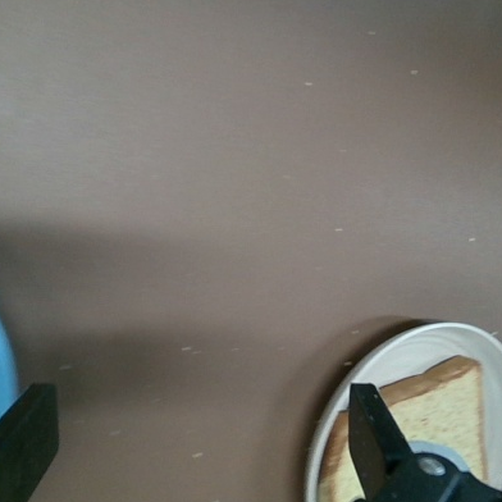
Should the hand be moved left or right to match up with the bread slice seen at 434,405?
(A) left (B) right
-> B
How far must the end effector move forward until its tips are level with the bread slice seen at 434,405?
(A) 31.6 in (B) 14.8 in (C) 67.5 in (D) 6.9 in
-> D
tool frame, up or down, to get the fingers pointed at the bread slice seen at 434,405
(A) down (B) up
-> A
